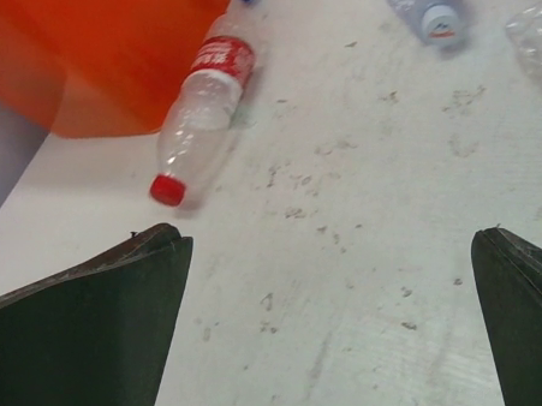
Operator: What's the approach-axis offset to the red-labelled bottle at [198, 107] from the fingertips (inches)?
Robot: roughly 11.8 inches
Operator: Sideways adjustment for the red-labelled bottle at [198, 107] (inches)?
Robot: left 5.3 inches
